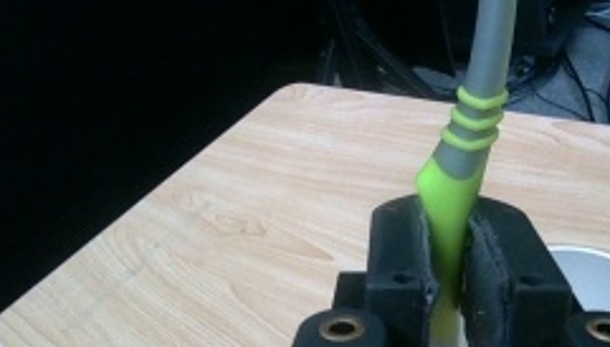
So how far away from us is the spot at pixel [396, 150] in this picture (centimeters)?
46 cm
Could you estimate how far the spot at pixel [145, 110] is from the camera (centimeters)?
116 cm
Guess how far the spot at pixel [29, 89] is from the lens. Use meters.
1.00 m
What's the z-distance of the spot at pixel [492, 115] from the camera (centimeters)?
9 cm
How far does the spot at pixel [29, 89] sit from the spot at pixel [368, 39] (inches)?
32 in
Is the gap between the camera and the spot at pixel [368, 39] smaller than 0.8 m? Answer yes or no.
no
